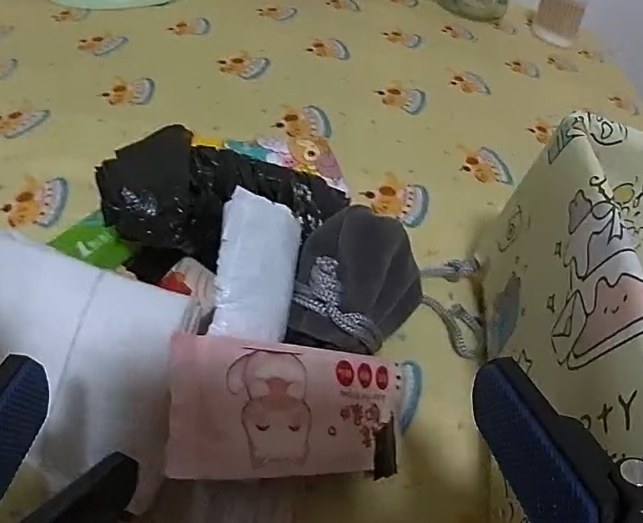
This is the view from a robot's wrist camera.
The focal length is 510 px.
Operator: So how much further back is point (265, 16) than the folded white cloth at (72, 319), then in cm? Digits only.
Robot: 27.9
Operator: Where along the depth axis is the black plastic bag at (180, 194), counting from the camera in cm? Digits only.
Robot: 17.5
Operator: Estimate the distance between the camera and the pink tissue pack at (280, 407). [cm] Digits only.
Robot: 14.3
Operator: How far away does the white packet at (255, 265) sit from the point where this was shot in cm? Digits only.
Robot: 16.2
